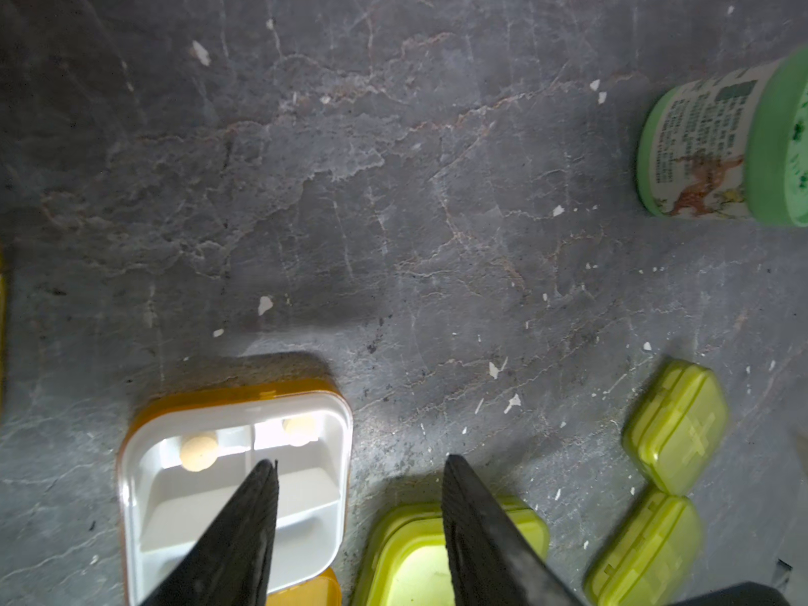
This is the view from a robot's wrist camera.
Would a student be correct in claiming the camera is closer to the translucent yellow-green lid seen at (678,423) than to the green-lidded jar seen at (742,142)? no
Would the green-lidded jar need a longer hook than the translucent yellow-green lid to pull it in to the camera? no
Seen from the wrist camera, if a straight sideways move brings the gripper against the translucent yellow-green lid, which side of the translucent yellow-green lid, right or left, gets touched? left
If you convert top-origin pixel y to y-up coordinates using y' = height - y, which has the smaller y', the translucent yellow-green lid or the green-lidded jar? the translucent yellow-green lid
